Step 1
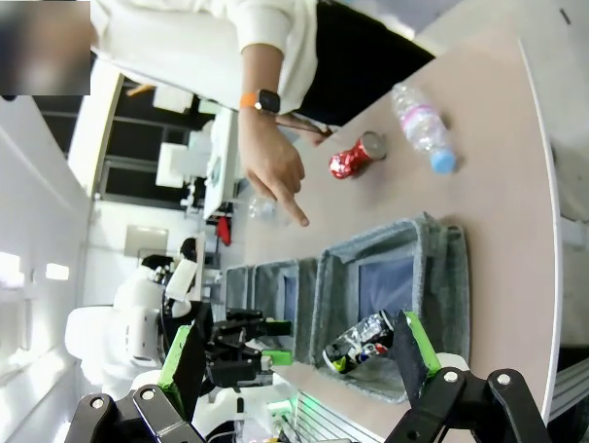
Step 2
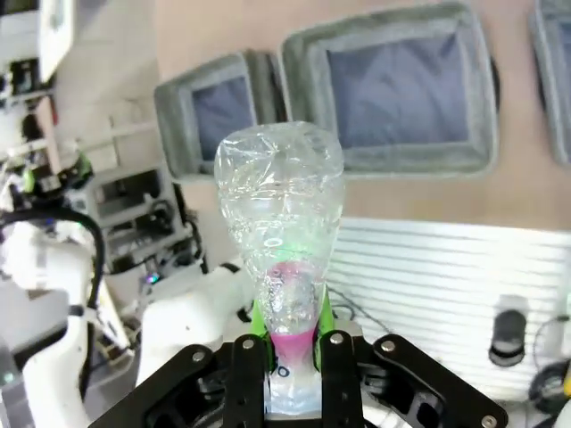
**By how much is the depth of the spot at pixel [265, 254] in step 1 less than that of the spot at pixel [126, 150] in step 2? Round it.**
5 ft.

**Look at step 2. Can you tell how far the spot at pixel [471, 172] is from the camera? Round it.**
1 ft.

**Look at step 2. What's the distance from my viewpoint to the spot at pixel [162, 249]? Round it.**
8 ft.

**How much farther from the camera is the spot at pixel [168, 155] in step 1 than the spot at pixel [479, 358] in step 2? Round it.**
14 ft.

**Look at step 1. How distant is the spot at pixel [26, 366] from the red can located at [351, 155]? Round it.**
12 ft.

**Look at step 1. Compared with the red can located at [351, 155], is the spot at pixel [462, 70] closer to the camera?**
Yes.

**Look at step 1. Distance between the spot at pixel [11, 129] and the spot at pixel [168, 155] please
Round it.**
9 ft.

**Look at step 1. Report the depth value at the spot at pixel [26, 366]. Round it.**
9 ft.

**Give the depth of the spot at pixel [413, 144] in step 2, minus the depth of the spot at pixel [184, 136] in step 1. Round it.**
-20 ft.

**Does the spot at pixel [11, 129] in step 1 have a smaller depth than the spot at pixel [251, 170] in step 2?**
No.

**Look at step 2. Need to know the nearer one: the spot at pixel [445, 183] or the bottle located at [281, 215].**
The bottle located at [281, 215].

